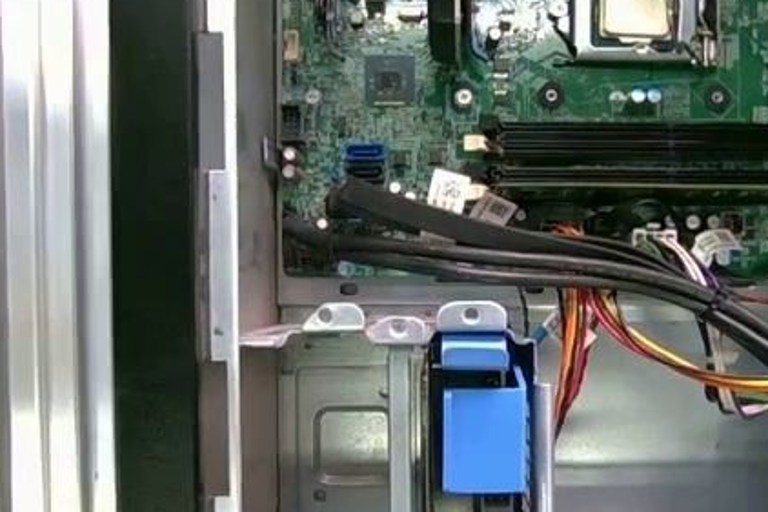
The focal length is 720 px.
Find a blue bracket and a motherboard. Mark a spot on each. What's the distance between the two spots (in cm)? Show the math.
Blue bracket: pixel (483, 418), depth ≈ 17.9 cm
Motherboard: pixel (585, 48), depth ≈ 31.4 cm
Difference in the image plane ≈ 15.1 cm
Depth difference = 31.4 − 17.9 = 13.5 cm
Total distance = √(difference in the image plane² + depth difference²) = √(15.1² + 13.5²) = 20.3 cm
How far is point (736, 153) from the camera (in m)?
0.314
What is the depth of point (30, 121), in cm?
32.9
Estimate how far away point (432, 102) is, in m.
0.317
